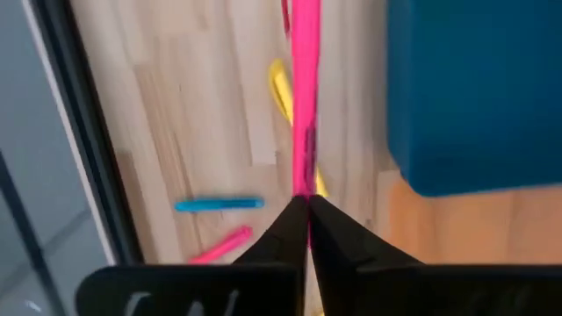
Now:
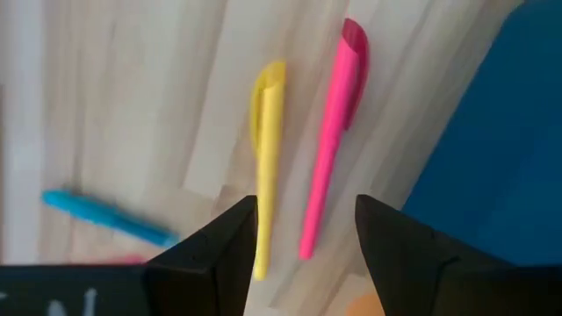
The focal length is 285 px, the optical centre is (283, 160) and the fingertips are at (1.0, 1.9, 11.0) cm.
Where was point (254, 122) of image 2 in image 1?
[278, 101]
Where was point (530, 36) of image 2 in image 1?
out of view
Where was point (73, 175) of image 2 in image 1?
[185, 190]
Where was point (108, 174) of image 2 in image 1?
[206, 178]
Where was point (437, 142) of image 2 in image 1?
[386, 78]
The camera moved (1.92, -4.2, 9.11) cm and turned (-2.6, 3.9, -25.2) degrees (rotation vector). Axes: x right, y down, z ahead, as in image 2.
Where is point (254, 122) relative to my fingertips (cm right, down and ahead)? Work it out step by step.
Match in image 1: (278, 101)
Lens distortion: small
Corrected for the turn = (278, 101) rotated by (2.6, -3.9, 25.2) degrees = (288, 87)
Parallax in y = 87 - 122 = -35 px
Pixels from centre = 87 - 160 = -73 px
Depth = (focal length · move down - pixels from centre · move ahead) / parallax = (285 · (-4.2) - (-73) · 9.11) / (-35) = (-1197 - (-665.03)) / (-35) = -531.97 / (-35) = 15.2 cm
Right of the camera = (x - centre x) · depth / focal length = (254 - 283) · 15.2 / 285 = -1.5 cm
Down from the camera = (y - centre y) · depth / focal length = (122 - 160) · 15.2 / 285 = -2.0 cm
From the fingertips = (right, down, depth) - fingertips = (-1.5, -2.0, 15.2) - (1.0, 1.9, 11.0) = (-2.5, -3.9, 4.2) cm
Between the fingers? no
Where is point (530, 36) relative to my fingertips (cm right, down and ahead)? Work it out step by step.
Match in image 1: out of view, so can't triangulate
Estimated depth ≈ 13.3 cm
Right of the camera ≈ 11.7 cm
Down from the camera ≈ -5.9 cm
From the fingertips = (right, down, depth) - fingertips = (11.7, -5.9, 13.3) - (1.0, 1.9, 11.0) = (10.7, -7.8, 2.3) cm
Between the fingers? no
